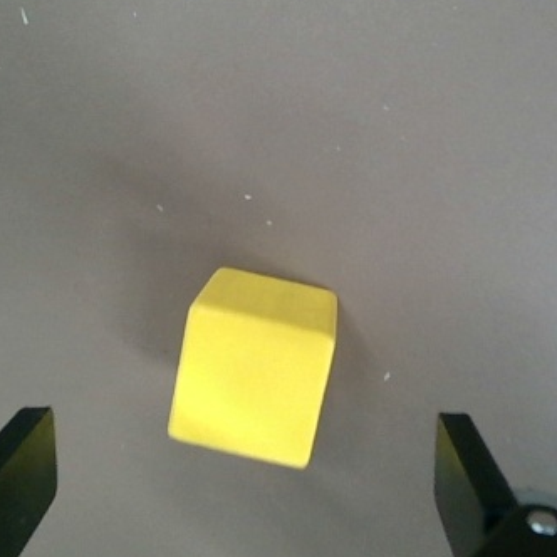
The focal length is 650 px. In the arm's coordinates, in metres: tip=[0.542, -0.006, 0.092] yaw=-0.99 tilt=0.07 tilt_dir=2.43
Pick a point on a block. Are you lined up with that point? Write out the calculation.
Block: at (254, 366)
Where the gripper would land: (268, 363)
Gap right in the image ≈ -0.005 m
Gap up in the image ≈ -0.002 m
Image right, in the arm's axes = (cos(yaw), sin(yaw)) = (cos(-0.99), sin(-0.99)) = (0.549, -0.836)
Image up, in the arm's axes = (-sin(yaw), cos(yaw)) = (0.836, 0.549)
Move = gap right × image right + gap up × image up = -0.005 × (0.549, -0.836) + (-0.002) × (0.836, 0.549) = (-0.004, 0.003) m
Target = tip + move = (0.542, -0.006) + (-0.004, 0.003) = (0.538, -0.003) m
Length of the move = √((-0.004)² + 0.003²) = 0.005 m
Lined up (within 0.02 m)? 0.005 < 0.02, so yes
